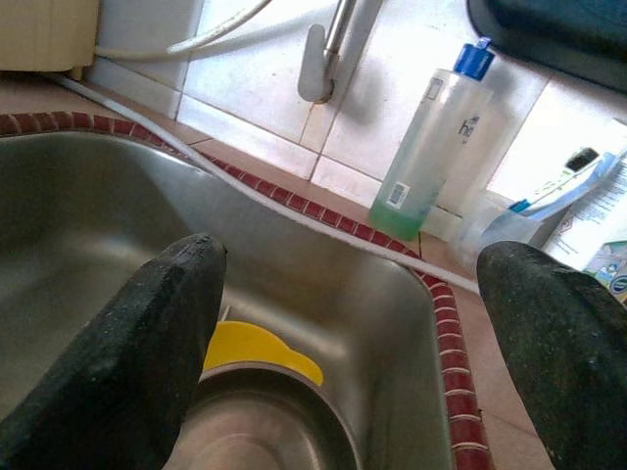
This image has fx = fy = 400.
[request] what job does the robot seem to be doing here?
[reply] probably handling or washing dishes
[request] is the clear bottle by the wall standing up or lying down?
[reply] standing upright
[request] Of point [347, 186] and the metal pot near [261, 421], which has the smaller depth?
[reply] metal pot near [261, 421]
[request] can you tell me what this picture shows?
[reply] a gripper with two dark fingers is over a metal kitchen sink holding a round metal dish and something yellow, with a bottle of green liquid and other items on the tiled counter behind it.
